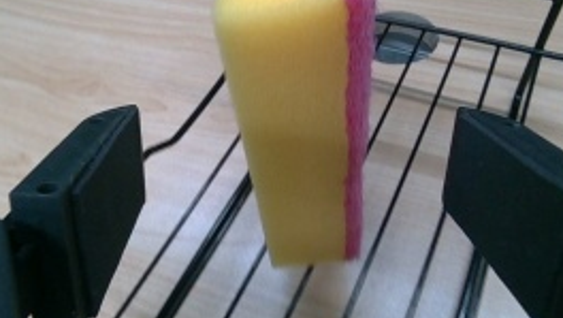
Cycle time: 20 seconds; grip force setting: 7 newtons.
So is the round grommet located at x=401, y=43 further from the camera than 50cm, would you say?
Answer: Nope
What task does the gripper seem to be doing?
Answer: It seems to be picking up or placing a sponge at a wire rack.
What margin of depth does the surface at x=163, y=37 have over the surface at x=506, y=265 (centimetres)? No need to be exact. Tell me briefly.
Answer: By about 22cm.
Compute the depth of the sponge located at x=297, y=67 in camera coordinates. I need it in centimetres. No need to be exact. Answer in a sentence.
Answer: It's 9cm away.
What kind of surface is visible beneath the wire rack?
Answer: Light wood-grain surface
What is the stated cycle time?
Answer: 20 seconds
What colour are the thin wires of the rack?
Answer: Black
